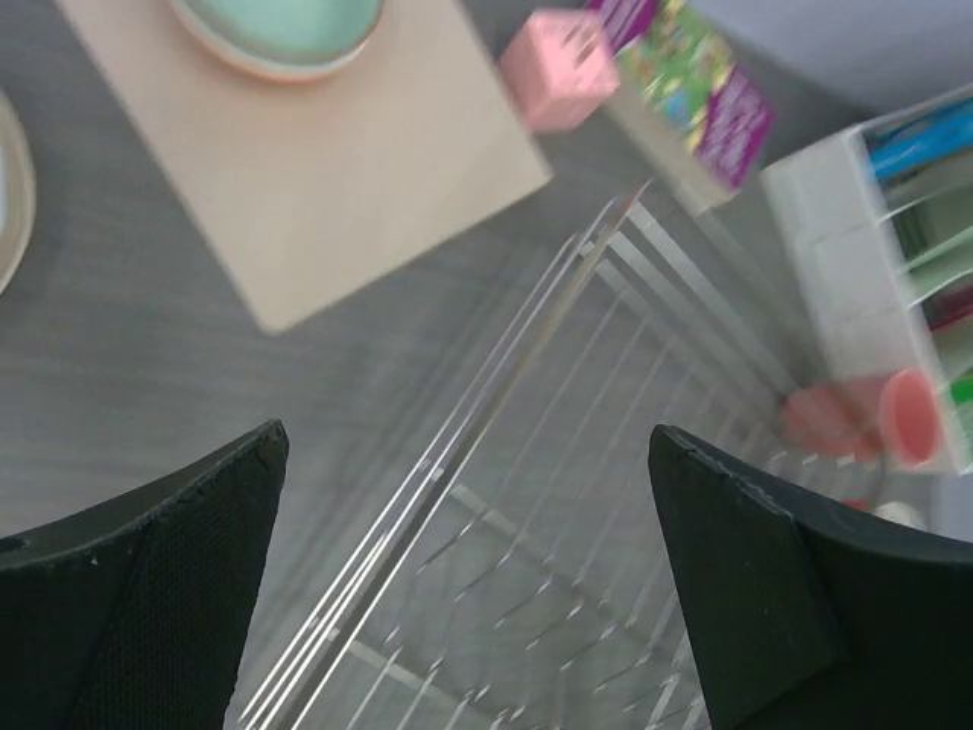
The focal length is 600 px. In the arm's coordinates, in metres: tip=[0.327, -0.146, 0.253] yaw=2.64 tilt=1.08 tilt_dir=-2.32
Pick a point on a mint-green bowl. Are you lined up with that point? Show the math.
Mint-green bowl: pixel (289, 41)
Going straight down, the gripper lands at: (313, 451)
Gap right in the picture: about -0.033 m
Gap up in the picture: about 0.226 m
Picture right, in the arm's axes = (cos(yaw), sin(yaw)) = (cos(2.64), sin(2.64)) = (-0.877, 0.481)
Picture up, in the arm's axes = (-sin(yaw), cos(yaw)) = (-0.481, -0.877)
Move = gap right * picture right + gap up * picture up = -0.033 * (-0.877, 0.481) + 0.226 * (-0.481, -0.877) = (-0.080, -0.214) m
Goal = tip + move = (0.327, -0.146) + (-0.080, -0.214) = (0.247, -0.360) m
Length of the move = sqrt((-0.080)^2 + (-0.214)^2) = 0.228 m
Lined up (within 0.02 m)? 0.228 >= 0.02, so no
